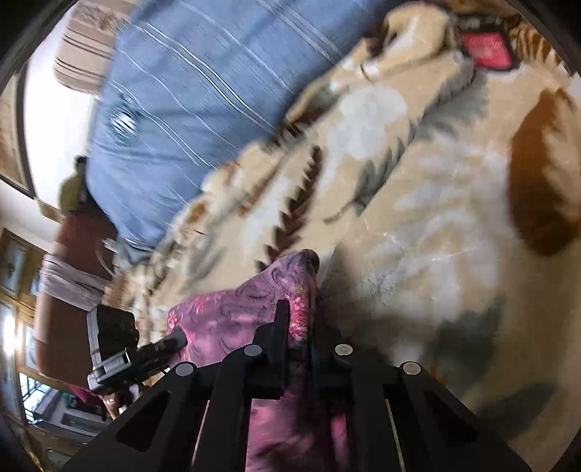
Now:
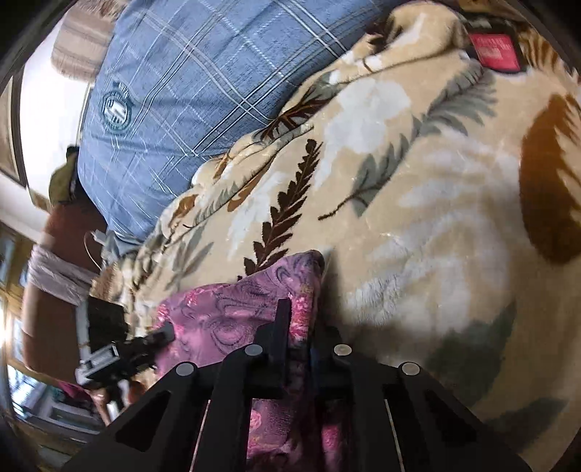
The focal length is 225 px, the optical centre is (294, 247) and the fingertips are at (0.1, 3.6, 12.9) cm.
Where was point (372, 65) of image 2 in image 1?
[368, 71]
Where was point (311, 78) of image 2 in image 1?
[312, 85]
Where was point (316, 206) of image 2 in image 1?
[321, 210]
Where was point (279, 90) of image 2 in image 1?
[281, 98]
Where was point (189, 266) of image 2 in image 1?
[203, 270]
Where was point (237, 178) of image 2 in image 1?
[246, 185]
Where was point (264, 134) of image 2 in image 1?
[270, 141]
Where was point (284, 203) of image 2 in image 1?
[292, 208]
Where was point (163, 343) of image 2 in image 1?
[175, 349]
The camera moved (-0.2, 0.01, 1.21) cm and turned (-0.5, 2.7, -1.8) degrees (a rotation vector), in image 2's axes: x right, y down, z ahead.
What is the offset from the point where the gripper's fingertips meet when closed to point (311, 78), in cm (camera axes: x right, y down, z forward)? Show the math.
Same point in image 1: (312, 85)
Lens distortion: too large to triangulate
Depth ≈ 21.2 cm
Right of the camera ≈ 2.0 cm
Down from the camera ≈ -20.2 cm
Offset = (right, down, depth) − fingertips = (2.0, -20.2, 21.2) − (0.1, 3.6, 12.9) = (1.9, -23.8, 8.3) cm
Between the fingers? no
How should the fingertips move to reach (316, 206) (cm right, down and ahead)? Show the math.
Same point in image 1: (321, 210)
Lens distortion: small
With the camera's turn undone = (321, 210) rotated by (0.5, -2.7, 1.8) degrees = (312, 209)
Parallax in x = 312 − 316 = -4 px, too small to triangulate
Depth ≈ 16.2 cm
Right of the camera = (x − centre x) × depth ÷ focal length = (316 − 294) × 16.2 ÷ 225 = 1.6 cm
Down from the camera = (y − centre y) × depth ÷ focal length = (206 − 247) × 16.2 ÷ 225 = -3.0 cm
Offset = (right, down, depth) − fingertips = (1.6, -3.0, 16.2) − (0.1, 3.6, 12.9) = (1.5, -6.6, 3.3) cm
Between the fingers? no
